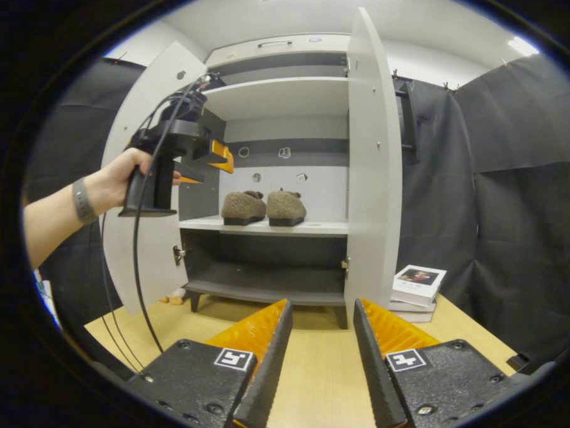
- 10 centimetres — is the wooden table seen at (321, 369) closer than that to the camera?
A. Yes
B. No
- B. No
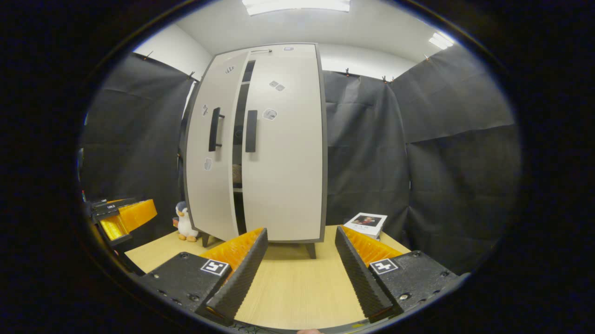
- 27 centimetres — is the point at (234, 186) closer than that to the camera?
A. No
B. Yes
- A. No
